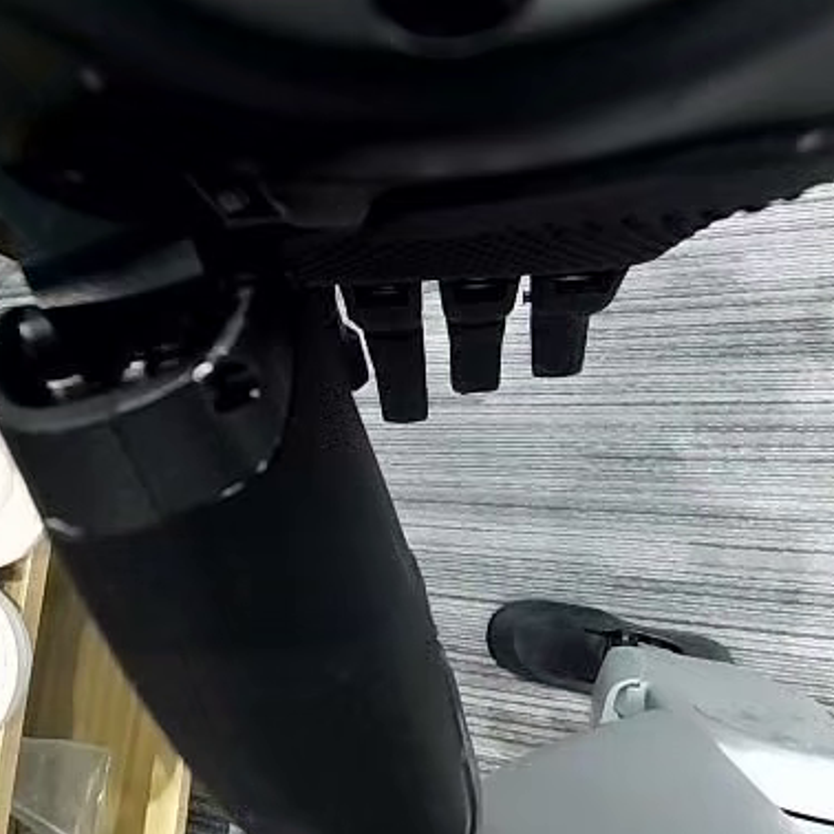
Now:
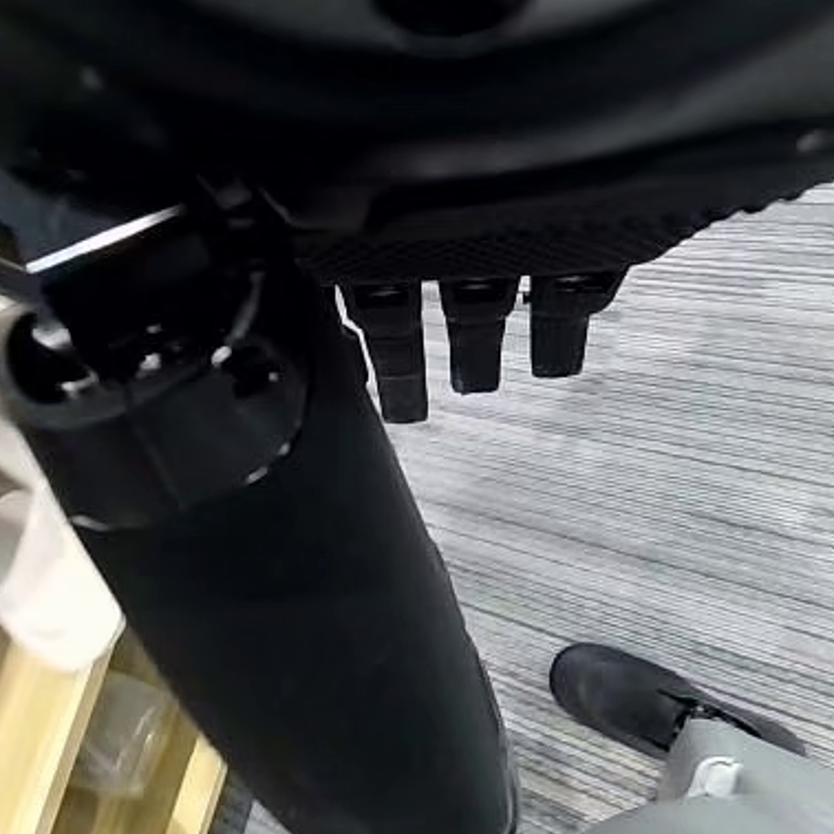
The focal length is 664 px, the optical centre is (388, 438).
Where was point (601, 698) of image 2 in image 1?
[534, 649]
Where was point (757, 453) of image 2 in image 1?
[636, 388]
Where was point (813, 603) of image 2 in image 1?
[711, 517]
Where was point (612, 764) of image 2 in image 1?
[561, 712]
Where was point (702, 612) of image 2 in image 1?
[615, 548]
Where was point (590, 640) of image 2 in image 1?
[519, 599]
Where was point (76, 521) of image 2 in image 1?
on the gripper
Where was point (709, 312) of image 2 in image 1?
hidden
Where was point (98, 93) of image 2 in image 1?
on the gripper
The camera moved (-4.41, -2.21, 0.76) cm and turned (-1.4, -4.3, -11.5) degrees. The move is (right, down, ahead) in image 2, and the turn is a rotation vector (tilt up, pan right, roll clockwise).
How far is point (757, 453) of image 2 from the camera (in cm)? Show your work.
Same point in image 1: (636, 388)
Lens distortion: small
With the camera's turn undone = (636, 388) rotated by (1.4, 4.3, 11.5) degrees = (701, 427)
Parallax in x = 701 - 757 = -56 px
Pixels from centre = 701 - 388 = 313 px
Depth = (focal length * move right - pixels from centre * move ahead) / parallax = (664 * (-4.41) - 313 * 0.76) / (-56) = (-2928.24 - 237.88) / (-56) = -3166.12 / (-56) = 56.5 cm
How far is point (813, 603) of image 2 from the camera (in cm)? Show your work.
Same point in image 1: (711, 517)
Lens distortion: small
With the camera's turn undone = (711, 517) rotated by (1.4, 4.3, 11.5) degrees = (752, 574)
Parallax in x = 752 - 813 = -61 px
Pixels from centre = 752 - 388 = 364 px
Depth = (focal length * move right - pixels from centre * move ahead) / parallax = (664 * (-4.41) - 364 * 0.76) / (-61) = (-2928.24 - 276.64) / (-61) = -3204.88 / (-61) = 52.5 cm
